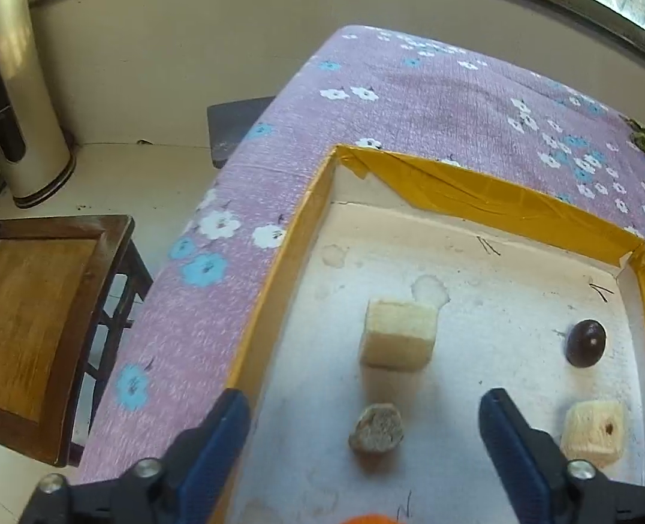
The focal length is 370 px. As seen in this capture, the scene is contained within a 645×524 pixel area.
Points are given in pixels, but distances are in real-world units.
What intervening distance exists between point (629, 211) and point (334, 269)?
1.008 ft

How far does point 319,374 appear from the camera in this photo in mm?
164

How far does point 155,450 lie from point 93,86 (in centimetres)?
170.6

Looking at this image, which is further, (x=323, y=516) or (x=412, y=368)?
(x=412, y=368)

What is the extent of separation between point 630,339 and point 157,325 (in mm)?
289

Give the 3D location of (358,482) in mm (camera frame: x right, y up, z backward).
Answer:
(13, -92, -133)

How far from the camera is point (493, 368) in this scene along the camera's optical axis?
16.8cm

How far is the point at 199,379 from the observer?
0.15 metres

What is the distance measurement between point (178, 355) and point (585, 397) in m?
0.22

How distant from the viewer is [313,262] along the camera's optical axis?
0.20 meters

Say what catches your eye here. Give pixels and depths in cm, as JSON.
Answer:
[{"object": "dark plum", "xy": [585, 342], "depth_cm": 15.8}, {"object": "pale block", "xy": [400, 335], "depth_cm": 14.7}, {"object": "tray", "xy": [273, 296], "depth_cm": 15.3}]

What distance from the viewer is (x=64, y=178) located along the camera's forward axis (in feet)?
4.50

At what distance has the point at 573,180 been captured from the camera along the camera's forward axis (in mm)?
284

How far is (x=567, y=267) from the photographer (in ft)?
0.70

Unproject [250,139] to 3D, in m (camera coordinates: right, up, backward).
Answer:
(-0.056, 0.094, -0.271)

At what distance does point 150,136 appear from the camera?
4.834 feet

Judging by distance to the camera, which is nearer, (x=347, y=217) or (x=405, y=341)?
(x=405, y=341)

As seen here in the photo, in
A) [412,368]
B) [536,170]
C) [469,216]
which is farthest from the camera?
[536,170]
